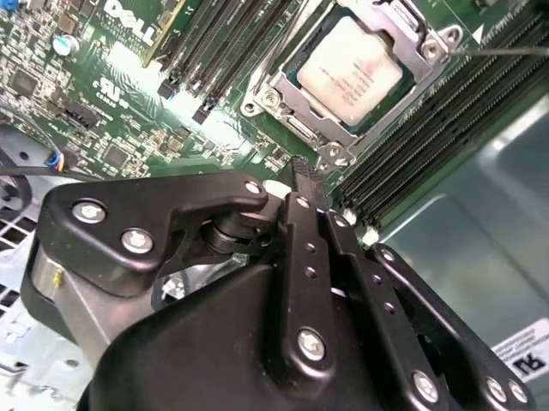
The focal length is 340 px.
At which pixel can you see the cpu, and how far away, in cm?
(356, 68), 17.0 cm

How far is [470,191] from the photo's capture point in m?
0.189

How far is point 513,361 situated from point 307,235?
9.8cm

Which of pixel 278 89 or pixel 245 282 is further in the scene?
pixel 278 89

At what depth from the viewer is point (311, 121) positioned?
18.6 cm

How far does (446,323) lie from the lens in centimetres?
9.7

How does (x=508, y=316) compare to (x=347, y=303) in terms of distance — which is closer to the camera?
(x=347, y=303)

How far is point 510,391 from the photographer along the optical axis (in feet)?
0.264

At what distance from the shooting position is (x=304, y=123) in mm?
188

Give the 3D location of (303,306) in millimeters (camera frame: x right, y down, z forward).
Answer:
(6, 21, 71)

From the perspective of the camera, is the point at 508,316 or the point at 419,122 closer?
the point at 508,316

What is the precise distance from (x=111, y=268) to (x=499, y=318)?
14.8 centimetres

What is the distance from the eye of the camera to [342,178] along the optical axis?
210mm

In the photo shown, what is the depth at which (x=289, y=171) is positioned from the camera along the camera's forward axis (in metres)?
0.154

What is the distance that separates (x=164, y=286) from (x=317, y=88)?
191mm

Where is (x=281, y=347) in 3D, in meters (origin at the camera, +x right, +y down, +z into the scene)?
(0.002, 0.025, 0.060)

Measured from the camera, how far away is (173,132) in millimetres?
196
